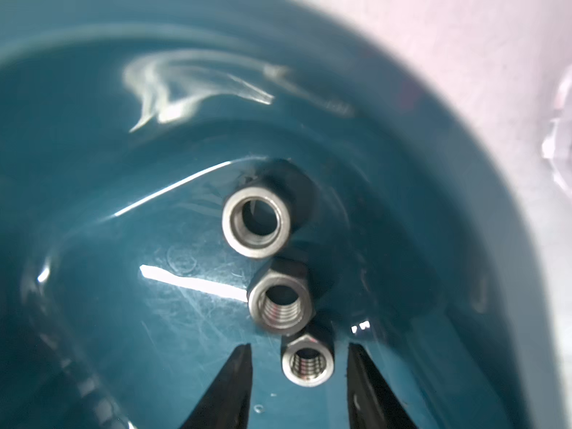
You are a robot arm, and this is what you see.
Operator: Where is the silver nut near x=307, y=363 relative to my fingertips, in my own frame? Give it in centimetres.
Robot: 0.1 centimetres to the right / 0.4 centimetres down / 0.1 centimetres forward
